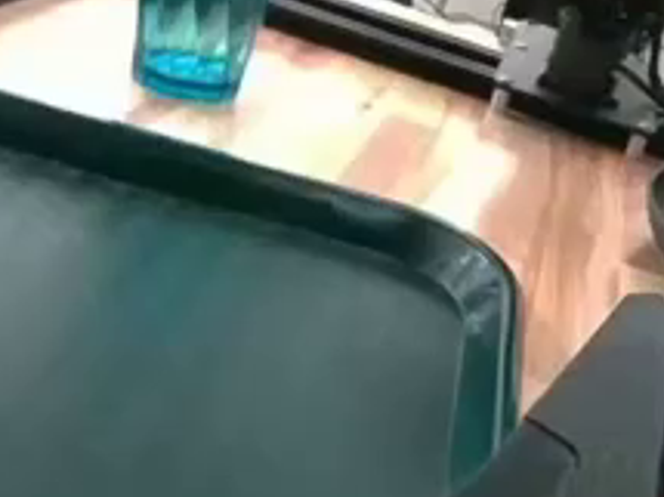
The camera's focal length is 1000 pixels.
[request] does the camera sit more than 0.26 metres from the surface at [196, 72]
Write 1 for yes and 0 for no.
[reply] 1
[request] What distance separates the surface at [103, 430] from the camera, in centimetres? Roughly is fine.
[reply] 37 centimetres.
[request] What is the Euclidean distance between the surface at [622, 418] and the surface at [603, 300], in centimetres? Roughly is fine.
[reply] 47 centimetres.
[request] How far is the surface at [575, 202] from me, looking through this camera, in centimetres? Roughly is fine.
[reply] 63 centimetres.
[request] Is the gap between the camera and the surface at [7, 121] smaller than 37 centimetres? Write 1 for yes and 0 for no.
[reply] 0
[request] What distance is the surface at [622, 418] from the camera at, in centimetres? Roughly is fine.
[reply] 7 centimetres.
